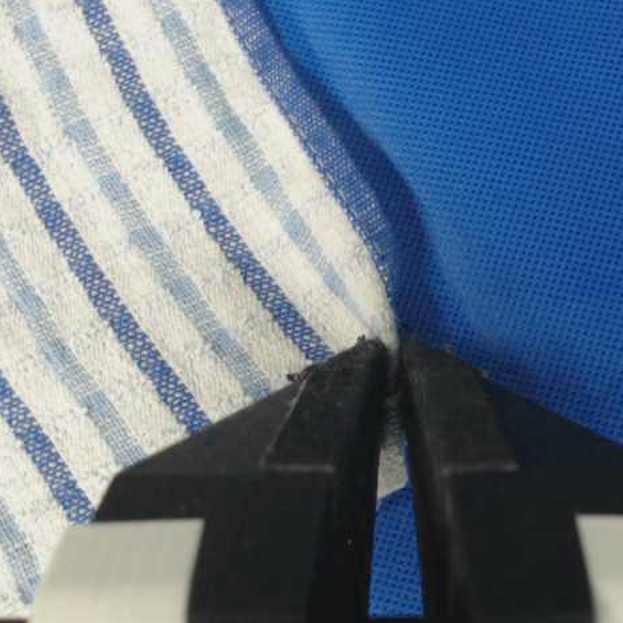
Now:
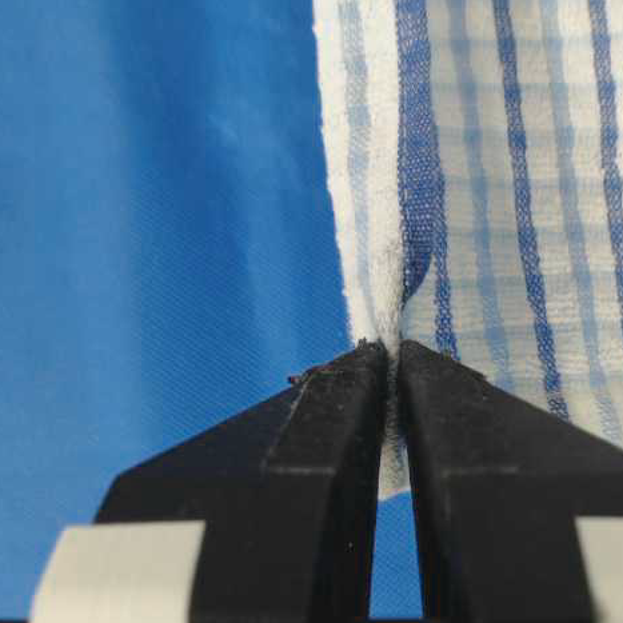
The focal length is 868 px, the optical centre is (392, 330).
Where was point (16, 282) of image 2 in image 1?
out of view
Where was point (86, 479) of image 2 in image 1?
out of view
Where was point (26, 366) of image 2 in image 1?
out of view
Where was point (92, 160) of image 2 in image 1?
out of view
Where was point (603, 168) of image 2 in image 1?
out of view
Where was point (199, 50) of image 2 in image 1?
out of view
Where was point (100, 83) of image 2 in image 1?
out of view
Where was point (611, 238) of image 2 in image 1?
out of view
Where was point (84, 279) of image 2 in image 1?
out of view
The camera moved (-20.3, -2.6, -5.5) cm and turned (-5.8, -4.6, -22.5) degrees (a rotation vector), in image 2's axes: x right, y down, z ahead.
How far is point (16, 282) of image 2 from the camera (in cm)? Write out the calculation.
Same point in image 1: out of view, so can't triangulate
Estimated depth ≈ 22.8 cm
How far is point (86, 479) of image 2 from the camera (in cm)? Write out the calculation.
Same point in image 1: out of view, so can't triangulate
Estimated depth ≈ 22.8 cm
